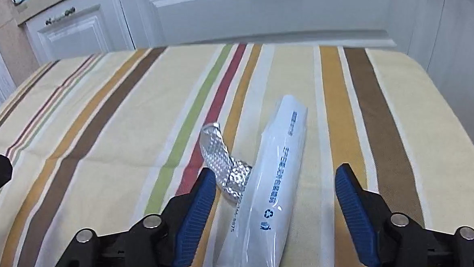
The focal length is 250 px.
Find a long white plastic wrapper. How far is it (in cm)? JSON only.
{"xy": [247, 263], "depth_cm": 10.4}
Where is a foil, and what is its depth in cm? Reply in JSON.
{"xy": [231, 173], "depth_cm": 15.9}
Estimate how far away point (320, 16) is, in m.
0.563
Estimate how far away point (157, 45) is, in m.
0.576
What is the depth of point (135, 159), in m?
0.185
